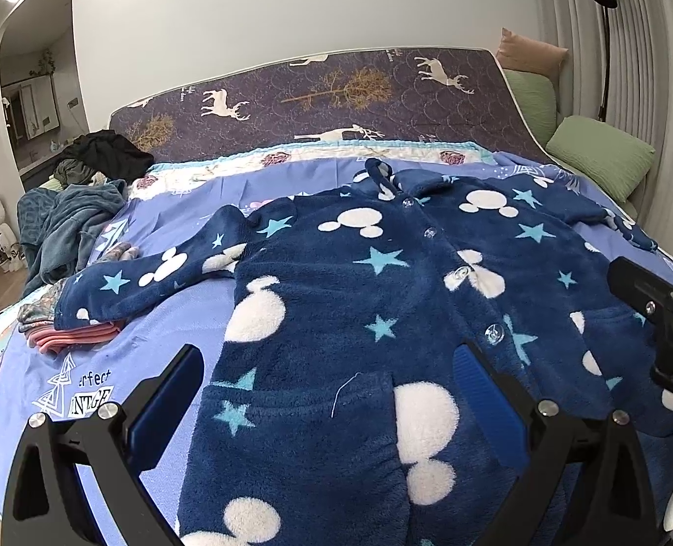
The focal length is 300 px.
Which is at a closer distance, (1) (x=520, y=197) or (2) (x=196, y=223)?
(1) (x=520, y=197)

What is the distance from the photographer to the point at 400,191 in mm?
475

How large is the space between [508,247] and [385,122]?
884 millimetres

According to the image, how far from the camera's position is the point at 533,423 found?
63mm

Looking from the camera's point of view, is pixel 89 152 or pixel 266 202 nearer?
pixel 266 202

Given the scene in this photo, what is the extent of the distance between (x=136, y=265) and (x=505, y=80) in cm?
154.6

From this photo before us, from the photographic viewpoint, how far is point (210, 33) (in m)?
1.026

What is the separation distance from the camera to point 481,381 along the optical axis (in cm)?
9.0

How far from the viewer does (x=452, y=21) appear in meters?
1.005

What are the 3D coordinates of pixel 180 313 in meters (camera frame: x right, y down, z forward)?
(-0.171, 0.046, 0.300)

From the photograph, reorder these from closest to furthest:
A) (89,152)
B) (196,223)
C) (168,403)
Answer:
(168,403) → (196,223) → (89,152)

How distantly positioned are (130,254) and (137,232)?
181 mm

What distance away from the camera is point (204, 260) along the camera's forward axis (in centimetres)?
31.6

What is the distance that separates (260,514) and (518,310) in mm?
244

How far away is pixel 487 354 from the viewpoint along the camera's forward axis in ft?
0.650

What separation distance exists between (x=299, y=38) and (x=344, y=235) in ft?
4.163

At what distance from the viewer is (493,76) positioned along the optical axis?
3.394ft

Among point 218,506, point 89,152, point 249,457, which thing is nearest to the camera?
point 218,506

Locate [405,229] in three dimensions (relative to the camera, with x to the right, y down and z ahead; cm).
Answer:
(8.5, -5.4, 36.5)

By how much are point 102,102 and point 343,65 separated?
141.0cm

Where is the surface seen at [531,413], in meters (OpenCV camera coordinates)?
(0.055, 0.040, 0.066)

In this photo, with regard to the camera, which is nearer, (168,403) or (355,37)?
(168,403)

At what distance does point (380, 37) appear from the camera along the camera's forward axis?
3.537 ft
